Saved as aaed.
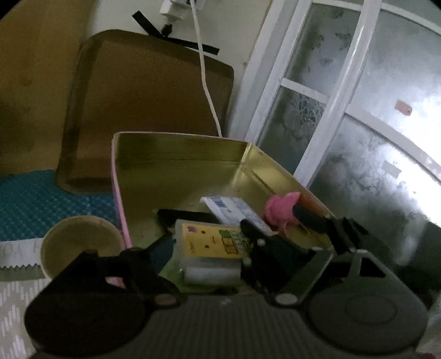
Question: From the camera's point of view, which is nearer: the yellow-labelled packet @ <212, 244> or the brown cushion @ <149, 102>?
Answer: The yellow-labelled packet

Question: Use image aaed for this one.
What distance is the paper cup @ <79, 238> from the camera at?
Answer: 5.6 inches

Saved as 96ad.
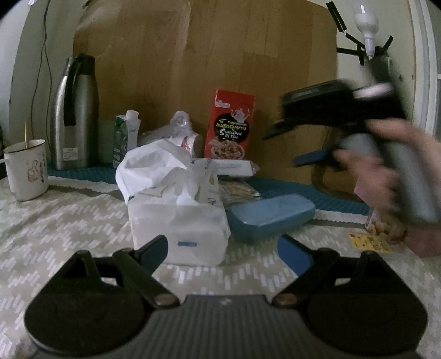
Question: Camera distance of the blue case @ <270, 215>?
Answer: 9.1 inches

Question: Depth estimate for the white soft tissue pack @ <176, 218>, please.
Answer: 6.3 inches

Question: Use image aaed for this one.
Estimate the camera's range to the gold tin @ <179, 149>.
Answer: 14.9 inches

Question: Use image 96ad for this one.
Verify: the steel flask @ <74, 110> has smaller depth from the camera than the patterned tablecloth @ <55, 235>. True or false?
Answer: False

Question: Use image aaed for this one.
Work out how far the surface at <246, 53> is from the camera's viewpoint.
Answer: 17.4 inches

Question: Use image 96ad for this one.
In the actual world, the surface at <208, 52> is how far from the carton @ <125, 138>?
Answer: 11.2 inches

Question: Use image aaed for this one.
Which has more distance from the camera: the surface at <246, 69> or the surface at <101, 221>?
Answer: The surface at <246, 69>

